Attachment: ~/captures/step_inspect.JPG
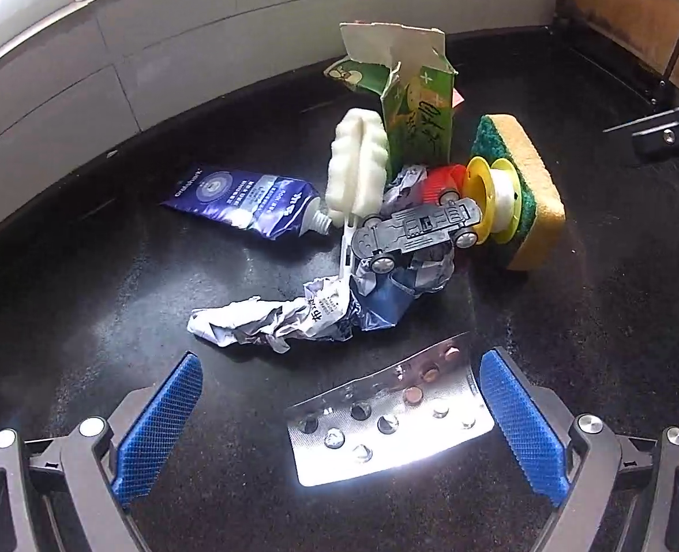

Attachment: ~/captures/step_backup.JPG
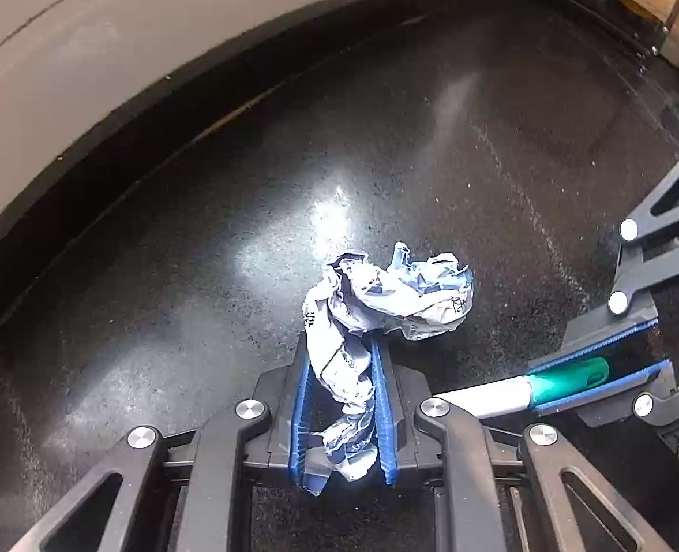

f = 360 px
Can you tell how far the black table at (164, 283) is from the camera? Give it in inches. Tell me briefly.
It's about 5.8in away.
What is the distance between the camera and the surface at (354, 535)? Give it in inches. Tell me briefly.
Close to 4.2in.
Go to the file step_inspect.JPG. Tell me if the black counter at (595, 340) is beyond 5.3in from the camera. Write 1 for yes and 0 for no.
1
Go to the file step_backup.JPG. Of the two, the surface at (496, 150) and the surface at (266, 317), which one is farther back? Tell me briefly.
The surface at (496, 150), it's more distant.
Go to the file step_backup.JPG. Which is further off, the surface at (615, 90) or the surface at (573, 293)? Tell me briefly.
Probably the surface at (615, 90).
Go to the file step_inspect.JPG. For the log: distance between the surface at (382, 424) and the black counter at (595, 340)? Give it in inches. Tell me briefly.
About 6.2in, straight-line.
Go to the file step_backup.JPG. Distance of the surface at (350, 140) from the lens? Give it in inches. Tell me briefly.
Around 7.2in.
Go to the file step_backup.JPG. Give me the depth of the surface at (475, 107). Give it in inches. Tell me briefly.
Looks like 7.9in.
